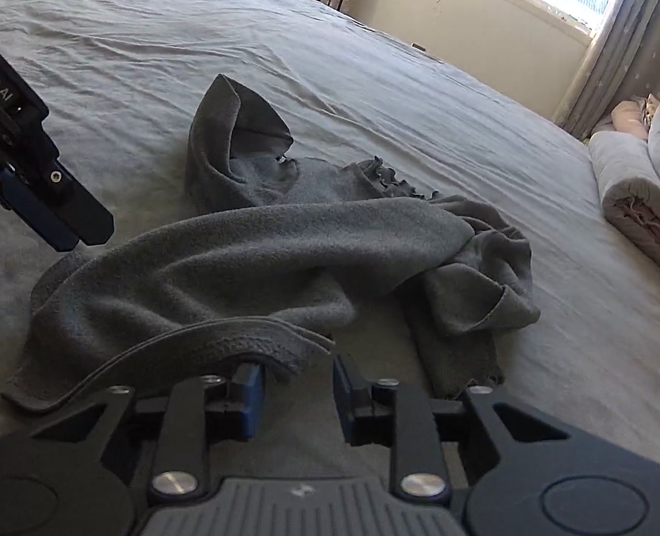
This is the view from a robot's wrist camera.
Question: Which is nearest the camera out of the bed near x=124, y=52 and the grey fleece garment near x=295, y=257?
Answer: the grey fleece garment

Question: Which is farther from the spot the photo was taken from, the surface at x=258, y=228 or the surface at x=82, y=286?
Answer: the surface at x=258, y=228

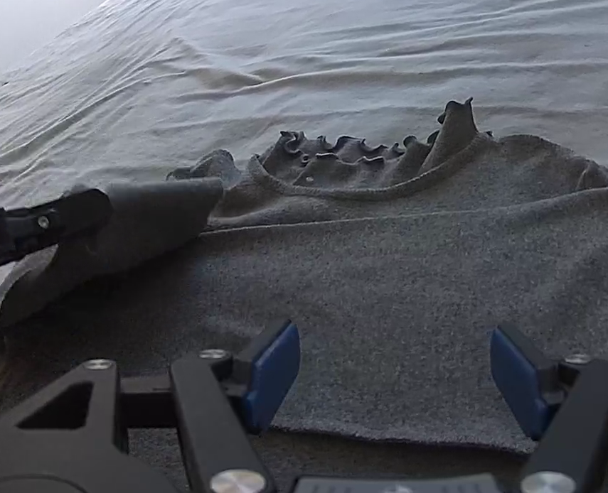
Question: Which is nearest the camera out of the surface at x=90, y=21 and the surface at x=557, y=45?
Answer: the surface at x=557, y=45

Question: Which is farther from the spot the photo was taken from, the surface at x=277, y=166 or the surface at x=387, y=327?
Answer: the surface at x=277, y=166

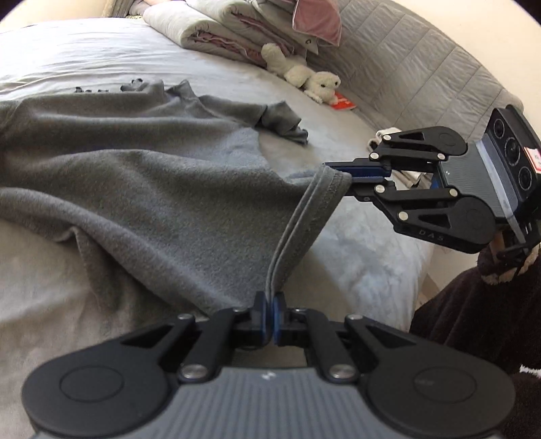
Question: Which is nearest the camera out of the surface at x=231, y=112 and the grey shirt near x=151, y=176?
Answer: the grey shirt near x=151, y=176

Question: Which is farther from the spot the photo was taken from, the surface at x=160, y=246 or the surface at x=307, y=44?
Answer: the surface at x=307, y=44

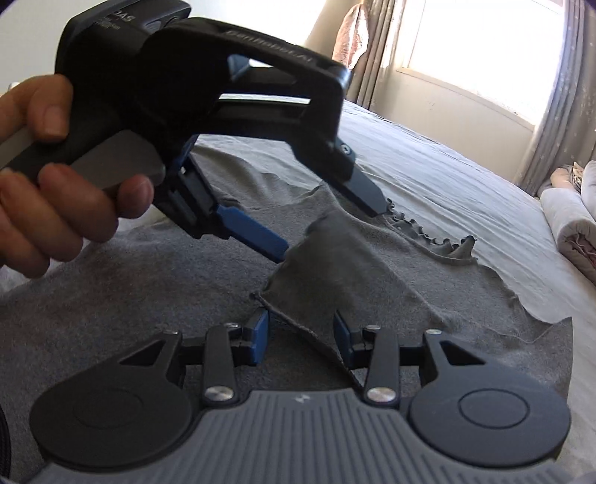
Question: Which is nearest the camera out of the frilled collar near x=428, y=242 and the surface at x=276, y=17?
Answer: the frilled collar near x=428, y=242

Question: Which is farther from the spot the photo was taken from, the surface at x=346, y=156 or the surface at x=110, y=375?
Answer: the surface at x=346, y=156

